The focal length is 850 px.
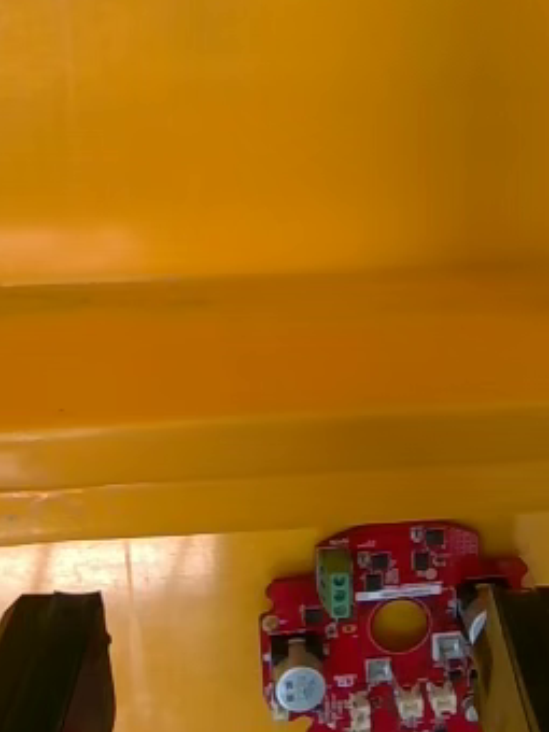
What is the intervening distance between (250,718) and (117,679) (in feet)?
0.164

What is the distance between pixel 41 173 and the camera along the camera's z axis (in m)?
0.224

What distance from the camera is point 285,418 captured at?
188 mm

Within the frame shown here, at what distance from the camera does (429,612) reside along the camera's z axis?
0.968ft

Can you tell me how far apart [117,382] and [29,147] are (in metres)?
0.070

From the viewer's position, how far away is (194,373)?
20.4cm

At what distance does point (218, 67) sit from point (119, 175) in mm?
40

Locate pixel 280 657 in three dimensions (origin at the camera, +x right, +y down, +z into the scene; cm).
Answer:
(0.2, 9.2, 29.1)

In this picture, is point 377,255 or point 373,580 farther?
point 373,580

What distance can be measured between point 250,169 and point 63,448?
0.088 meters

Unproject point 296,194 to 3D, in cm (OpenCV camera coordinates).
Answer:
(0.6, -4.7, 23.0)

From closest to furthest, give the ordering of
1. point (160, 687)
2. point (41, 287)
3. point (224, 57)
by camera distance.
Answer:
point (224, 57)
point (41, 287)
point (160, 687)

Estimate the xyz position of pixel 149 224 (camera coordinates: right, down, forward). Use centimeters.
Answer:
(-3.5, -3.9, 23.2)

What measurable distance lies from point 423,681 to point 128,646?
9.9cm

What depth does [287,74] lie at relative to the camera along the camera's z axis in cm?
21.4

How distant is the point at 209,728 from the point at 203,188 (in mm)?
200

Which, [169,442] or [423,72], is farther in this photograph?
[423,72]

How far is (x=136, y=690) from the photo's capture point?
0.314 m

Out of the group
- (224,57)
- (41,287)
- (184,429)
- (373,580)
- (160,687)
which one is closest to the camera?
(184,429)

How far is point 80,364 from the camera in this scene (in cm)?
20.9

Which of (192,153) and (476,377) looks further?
(192,153)

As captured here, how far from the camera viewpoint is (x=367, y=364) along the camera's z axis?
204mm

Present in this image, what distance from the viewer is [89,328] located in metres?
0.224
